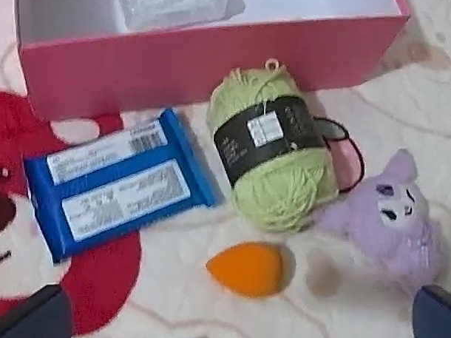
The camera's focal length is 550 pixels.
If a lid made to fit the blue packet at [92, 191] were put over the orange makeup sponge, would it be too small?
No
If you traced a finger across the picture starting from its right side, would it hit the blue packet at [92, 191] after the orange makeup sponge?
Yes
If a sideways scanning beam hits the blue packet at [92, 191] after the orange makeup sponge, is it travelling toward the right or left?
Left
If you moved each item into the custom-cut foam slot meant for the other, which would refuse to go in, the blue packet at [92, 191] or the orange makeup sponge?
The blue packet
